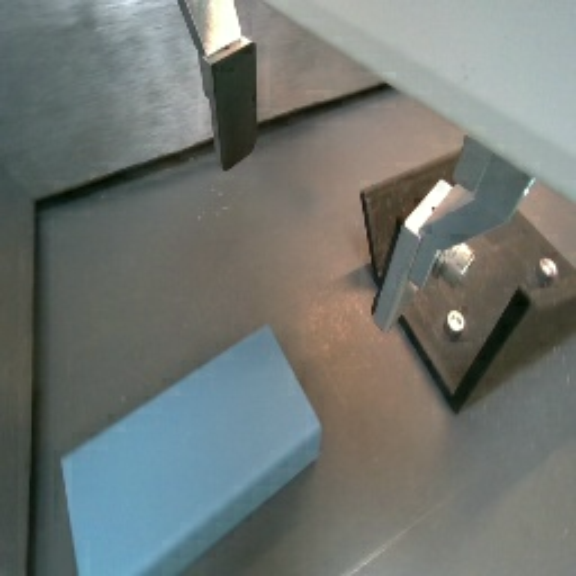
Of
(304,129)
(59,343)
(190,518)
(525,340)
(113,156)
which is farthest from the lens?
(304,129)

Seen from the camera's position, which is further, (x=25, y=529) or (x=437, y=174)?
(x=437, y=174)

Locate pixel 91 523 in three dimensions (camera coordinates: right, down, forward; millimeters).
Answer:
(-74, 68, 135)

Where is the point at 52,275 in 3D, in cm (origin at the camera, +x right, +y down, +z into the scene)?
(-15.4, -0.8, 23.5)

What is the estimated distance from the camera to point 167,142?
283 mm

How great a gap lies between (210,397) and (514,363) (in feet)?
0.51

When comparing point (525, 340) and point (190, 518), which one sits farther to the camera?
point (525, 340)

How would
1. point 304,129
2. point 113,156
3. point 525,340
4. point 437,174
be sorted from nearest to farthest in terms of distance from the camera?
point 525,340, point 437,174, point 113,156, point 304,129

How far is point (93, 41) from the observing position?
0.26 meters

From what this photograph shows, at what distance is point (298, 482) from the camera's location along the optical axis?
17.2cm

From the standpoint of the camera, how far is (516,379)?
0.648 ft

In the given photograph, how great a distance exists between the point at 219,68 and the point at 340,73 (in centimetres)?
21.1

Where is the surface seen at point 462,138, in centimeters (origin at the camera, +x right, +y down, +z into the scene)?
(15.9, -10.0, 30.7)

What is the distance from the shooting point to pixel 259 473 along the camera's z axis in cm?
14.5

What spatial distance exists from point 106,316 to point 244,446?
0.12 m

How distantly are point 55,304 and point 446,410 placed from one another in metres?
0.24

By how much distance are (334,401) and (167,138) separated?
0.670ft

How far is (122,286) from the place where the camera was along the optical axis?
231 mm

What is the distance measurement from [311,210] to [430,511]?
0.17 m

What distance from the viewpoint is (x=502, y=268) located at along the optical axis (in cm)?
22.7

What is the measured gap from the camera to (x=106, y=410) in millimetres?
190

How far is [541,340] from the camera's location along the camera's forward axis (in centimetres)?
17.8

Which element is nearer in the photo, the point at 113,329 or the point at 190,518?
the point at 190,518
